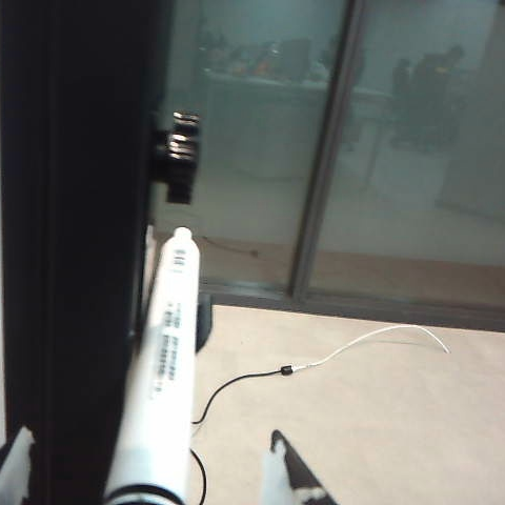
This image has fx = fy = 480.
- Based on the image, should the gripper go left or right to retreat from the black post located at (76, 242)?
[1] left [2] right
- [2] right
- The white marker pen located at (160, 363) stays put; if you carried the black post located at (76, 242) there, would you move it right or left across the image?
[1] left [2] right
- [2] right
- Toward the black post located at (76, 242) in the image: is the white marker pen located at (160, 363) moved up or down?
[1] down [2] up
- [2] up
